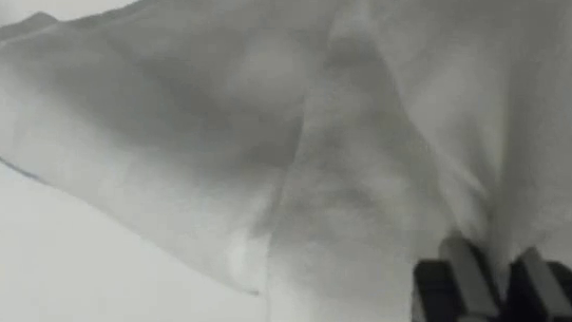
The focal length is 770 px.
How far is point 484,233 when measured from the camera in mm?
148

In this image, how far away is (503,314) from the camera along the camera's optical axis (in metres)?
0.137

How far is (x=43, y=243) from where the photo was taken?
0.572m

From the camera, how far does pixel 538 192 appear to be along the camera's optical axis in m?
0.139

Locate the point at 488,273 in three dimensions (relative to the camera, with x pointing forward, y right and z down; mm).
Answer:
(153, 41, 23)

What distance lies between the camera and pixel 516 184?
0.142 m

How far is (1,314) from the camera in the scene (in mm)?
596

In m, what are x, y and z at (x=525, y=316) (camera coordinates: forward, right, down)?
(0.141, 0.045, 0.029)

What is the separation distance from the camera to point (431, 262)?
157mm

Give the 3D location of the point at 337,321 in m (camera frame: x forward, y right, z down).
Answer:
(0.157, 0.011, 0.033)

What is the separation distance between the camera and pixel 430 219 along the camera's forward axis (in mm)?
157

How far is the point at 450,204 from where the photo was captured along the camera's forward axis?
0.509 ft
